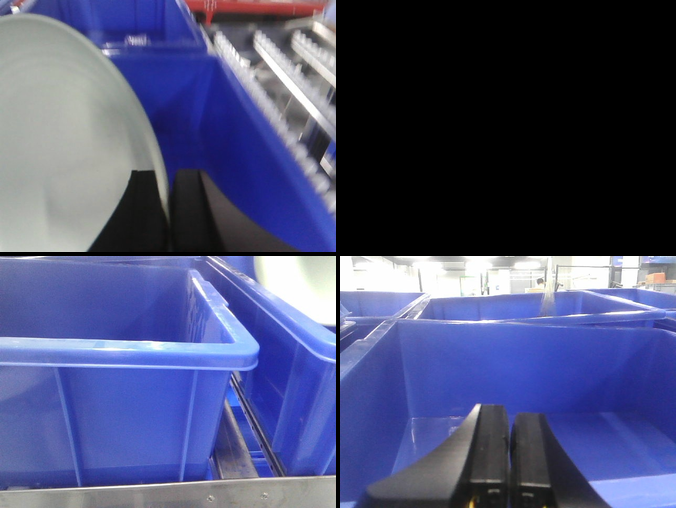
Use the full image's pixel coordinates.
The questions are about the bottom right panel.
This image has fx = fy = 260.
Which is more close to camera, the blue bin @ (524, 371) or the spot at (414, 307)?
The blue bin @ (524, 371)

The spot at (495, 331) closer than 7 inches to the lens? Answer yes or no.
No

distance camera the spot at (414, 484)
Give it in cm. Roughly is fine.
6 centimetres

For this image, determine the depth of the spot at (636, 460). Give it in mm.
396 millimetres

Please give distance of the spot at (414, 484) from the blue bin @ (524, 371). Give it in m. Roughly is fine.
0.40 metres

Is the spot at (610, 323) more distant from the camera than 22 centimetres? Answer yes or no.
Yes

